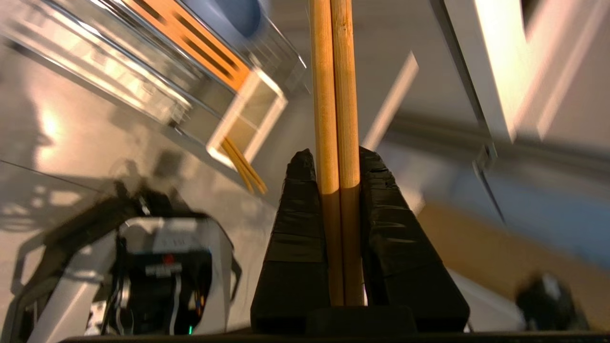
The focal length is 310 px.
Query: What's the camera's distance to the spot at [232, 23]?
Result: around 470mm
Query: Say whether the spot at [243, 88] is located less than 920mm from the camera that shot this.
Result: yes
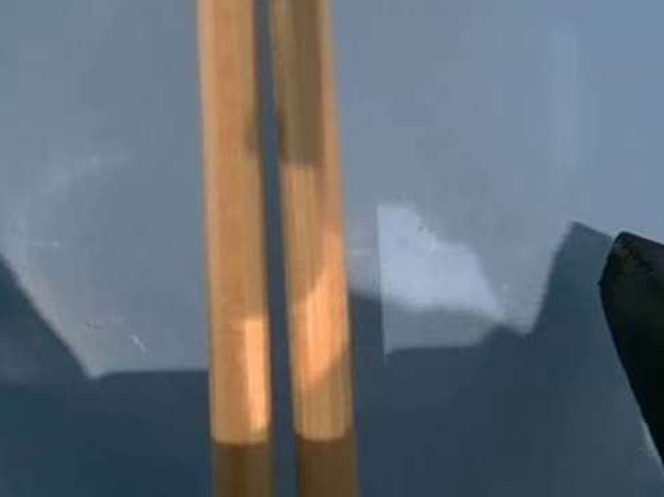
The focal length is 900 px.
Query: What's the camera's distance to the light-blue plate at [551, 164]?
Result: around 145mm
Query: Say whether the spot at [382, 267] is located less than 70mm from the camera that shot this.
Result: no
